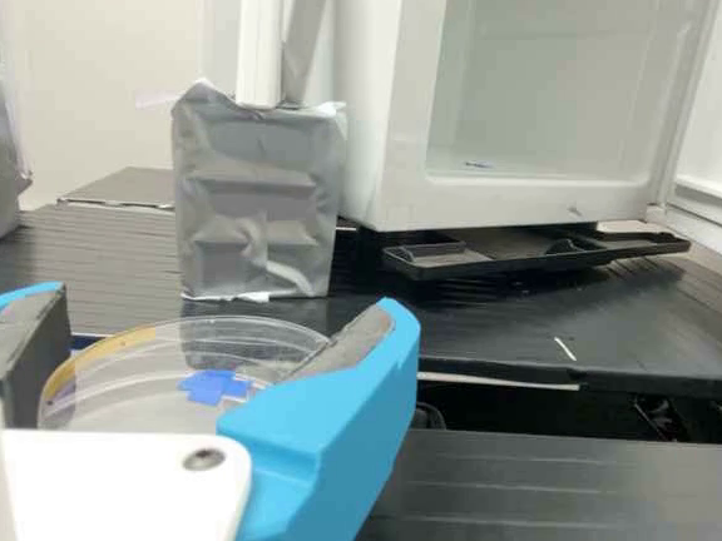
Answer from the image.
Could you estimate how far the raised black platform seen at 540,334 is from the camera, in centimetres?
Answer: 31.5 cm
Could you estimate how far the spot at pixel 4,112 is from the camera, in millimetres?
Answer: 400 mm
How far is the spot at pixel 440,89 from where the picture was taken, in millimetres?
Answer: 655 mm
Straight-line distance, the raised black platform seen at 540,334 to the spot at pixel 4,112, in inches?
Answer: 15.6 in
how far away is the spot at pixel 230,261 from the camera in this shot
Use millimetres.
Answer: 325 mm
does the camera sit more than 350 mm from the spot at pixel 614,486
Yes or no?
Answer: no
